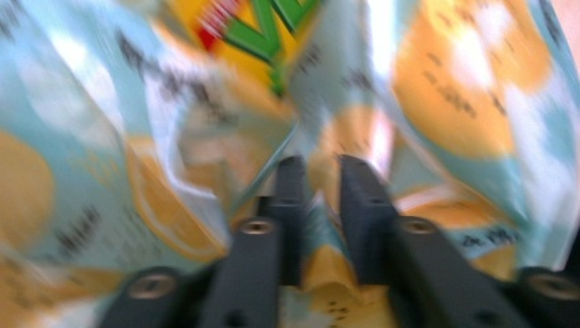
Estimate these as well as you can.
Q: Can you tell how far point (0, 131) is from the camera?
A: 8.0cm
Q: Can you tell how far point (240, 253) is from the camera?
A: 6.0cm
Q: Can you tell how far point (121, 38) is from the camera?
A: 8.4cm
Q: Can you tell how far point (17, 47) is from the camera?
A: 8.3cm
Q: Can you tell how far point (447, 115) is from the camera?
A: 10.6cm
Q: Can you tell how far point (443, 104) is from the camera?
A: 10.6cm
